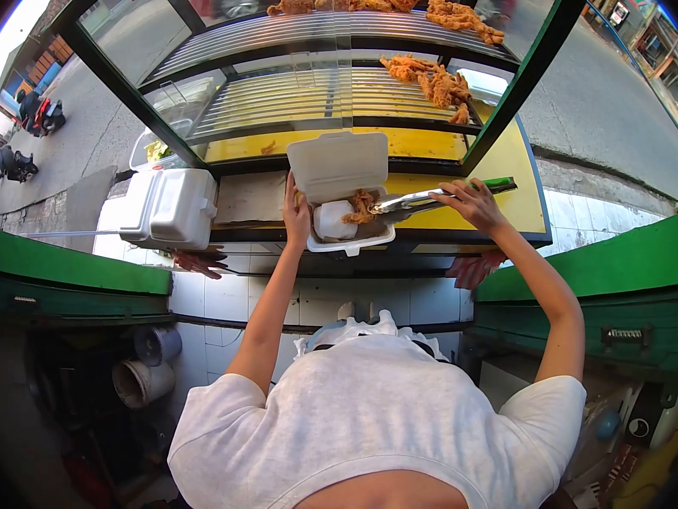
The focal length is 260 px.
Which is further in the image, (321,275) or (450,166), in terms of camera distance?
(321,275)

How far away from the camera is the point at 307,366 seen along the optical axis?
0.25 meters

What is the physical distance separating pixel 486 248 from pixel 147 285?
5.184 ft

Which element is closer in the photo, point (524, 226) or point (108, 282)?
point (524, 226)

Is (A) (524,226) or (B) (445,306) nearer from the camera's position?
(A) (524,226)

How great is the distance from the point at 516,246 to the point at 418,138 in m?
0.35

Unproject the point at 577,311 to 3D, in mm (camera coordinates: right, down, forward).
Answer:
(349, 86, 255)

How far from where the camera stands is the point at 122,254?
1.50 meters

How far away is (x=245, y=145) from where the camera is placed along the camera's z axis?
2.299 ft

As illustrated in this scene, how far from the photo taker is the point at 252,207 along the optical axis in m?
0.58

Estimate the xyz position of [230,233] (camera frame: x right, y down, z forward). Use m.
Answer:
(-0.254, -0.049, 0.577)

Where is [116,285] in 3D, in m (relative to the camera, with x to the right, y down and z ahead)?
(-1.086, 0.158, 0.927)

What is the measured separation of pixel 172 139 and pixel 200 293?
1204 mm

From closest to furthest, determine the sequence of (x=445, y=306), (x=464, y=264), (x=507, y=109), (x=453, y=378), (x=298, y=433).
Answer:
(x=298, y=433)
(x=453, y=378)
(x=507, y=109)
(x=464, y=264)
(x=445, y=306)

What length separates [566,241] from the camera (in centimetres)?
134.4

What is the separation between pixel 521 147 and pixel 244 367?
2.847 ft

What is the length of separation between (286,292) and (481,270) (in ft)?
2.01

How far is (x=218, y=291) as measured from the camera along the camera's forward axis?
55.28 inches

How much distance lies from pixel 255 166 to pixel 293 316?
941 millimetres

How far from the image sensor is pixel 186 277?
144.1cm

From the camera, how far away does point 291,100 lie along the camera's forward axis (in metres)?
0.55

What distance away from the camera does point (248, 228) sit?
0.57 metres

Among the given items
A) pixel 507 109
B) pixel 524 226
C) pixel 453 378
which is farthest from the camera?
pixel 524 226
